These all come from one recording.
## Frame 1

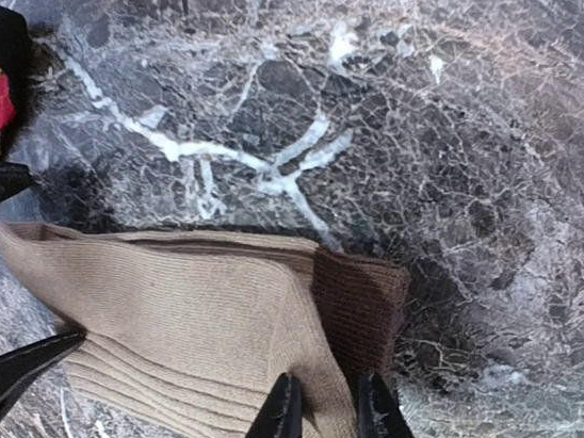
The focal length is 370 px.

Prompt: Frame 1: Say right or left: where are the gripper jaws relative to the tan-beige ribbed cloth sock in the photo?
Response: right

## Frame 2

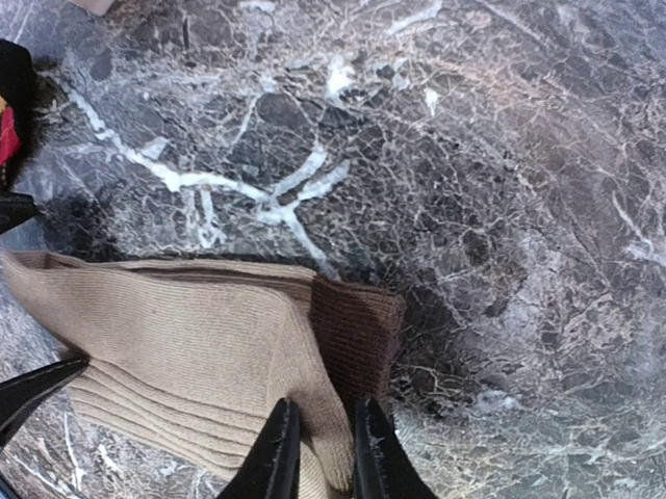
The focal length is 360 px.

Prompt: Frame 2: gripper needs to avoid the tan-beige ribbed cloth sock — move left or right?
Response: right

